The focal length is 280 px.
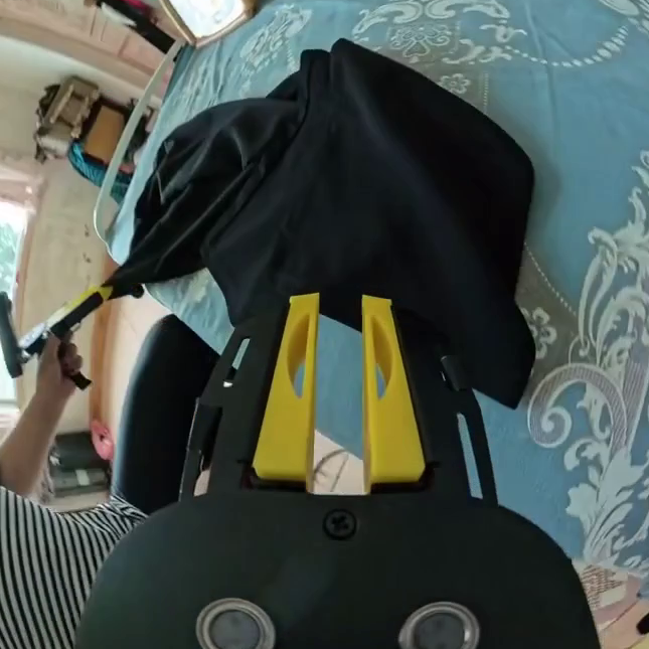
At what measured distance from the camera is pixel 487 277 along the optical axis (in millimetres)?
209

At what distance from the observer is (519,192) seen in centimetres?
19.5

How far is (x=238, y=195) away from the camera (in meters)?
0.43

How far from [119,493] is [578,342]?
0.69 meters

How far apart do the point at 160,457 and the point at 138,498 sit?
0.09 metres

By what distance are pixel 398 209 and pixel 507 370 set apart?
18.4 centimetres

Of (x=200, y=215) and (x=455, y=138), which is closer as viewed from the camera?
(x=455, y=138)

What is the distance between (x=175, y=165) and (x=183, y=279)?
30.8 centimetres

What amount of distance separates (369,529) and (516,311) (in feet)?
0.71

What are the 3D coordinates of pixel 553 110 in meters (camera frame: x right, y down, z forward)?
(0.234, -0.218, 0.174)

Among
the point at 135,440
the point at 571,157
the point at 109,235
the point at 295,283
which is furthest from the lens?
the point at 109,235

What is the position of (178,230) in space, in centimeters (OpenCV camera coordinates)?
(-29.3, -18.1, 50.3)

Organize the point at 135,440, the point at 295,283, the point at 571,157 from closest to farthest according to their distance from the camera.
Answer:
the point at 571,157 < the point at 295,283 < the point at 135,440

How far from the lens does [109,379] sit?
3.01 metres

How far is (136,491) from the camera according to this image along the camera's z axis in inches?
15.54

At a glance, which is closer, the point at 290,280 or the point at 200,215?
the point at 290,280

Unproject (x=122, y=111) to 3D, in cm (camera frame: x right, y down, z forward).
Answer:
(-186.6, -185.5, 169.7)

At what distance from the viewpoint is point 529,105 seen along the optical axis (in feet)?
0.62

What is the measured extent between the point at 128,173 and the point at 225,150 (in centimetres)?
261.0

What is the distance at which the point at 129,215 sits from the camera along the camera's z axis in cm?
83.7

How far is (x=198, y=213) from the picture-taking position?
19.19 inches

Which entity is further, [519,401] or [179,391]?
[179,391]

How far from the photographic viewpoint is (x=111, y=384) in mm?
2949
